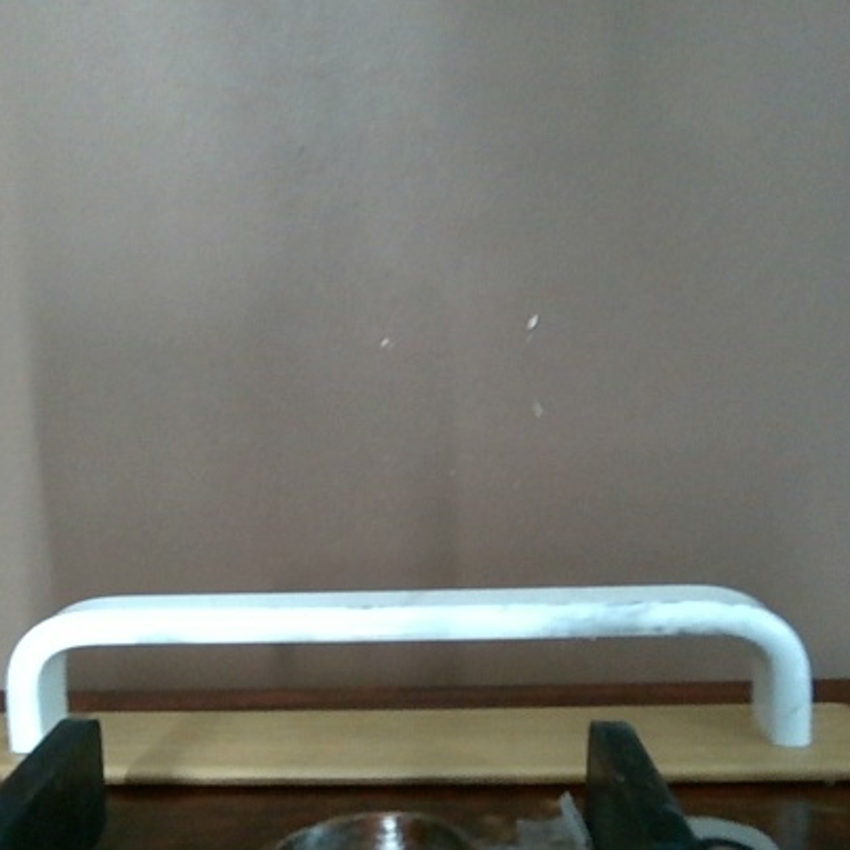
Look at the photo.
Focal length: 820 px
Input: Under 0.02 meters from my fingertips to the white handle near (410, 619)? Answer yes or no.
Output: No.
